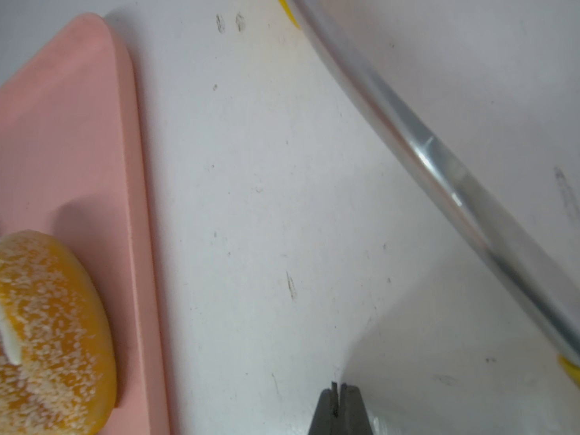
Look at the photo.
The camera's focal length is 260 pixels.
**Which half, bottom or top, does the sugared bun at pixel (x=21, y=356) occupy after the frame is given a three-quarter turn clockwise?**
bottom

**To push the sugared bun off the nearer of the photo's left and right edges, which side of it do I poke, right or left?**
right

